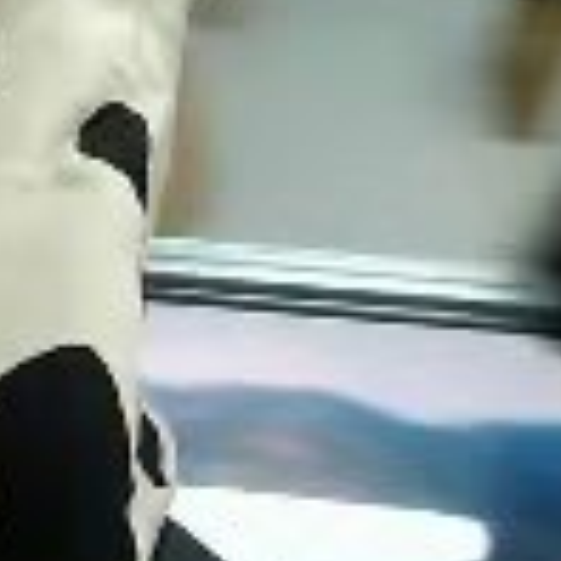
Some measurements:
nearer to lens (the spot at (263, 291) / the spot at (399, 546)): spot at (399, 546)
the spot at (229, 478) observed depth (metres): 0.822
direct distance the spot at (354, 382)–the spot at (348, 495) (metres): 0.134
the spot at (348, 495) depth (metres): 0.820
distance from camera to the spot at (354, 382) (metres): 0.938
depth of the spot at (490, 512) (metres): 0.822
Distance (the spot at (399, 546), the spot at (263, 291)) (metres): 0.296
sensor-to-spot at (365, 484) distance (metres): 0.834
